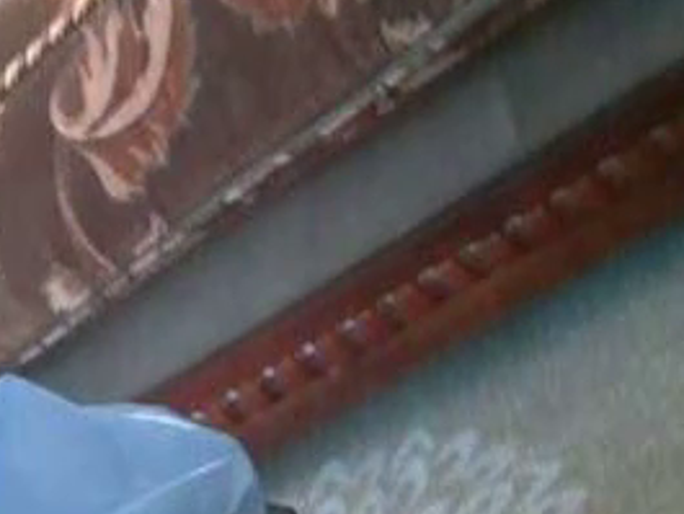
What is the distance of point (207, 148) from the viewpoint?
63.9cm

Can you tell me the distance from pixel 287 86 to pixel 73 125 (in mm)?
172

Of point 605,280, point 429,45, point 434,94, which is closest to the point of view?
point 429,45

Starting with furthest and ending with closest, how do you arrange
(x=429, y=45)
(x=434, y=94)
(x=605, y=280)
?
1. (x=605, y=280)
2. (x=434, y=94)
3. (x=429, y=45)

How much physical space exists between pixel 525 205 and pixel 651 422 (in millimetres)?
155

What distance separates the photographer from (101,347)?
29.71 inches

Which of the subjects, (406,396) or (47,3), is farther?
(406,396)

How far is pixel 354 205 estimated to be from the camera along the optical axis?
0.733 m

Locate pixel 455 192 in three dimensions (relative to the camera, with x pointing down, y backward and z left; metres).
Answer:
(-0.041, -0.740, -0.091)

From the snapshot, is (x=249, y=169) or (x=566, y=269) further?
(x=566, y=269)

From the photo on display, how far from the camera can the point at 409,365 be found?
0.762 metres

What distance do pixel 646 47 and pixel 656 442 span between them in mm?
228

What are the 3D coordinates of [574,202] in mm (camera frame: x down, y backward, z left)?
(-33, -726, -182)

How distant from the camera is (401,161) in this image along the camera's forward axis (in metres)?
0.723

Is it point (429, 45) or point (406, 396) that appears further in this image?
point (406, 396)

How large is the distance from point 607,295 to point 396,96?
28.5cm

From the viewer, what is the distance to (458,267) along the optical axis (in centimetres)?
73.8

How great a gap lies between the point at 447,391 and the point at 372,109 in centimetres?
27.5

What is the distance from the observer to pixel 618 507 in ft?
2.114

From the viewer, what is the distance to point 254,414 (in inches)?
30.58

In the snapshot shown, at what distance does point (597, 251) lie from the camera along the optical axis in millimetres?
746

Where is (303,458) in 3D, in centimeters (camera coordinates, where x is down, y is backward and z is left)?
(15.7, -88.4, 4.3)

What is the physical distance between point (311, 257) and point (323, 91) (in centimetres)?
15.2
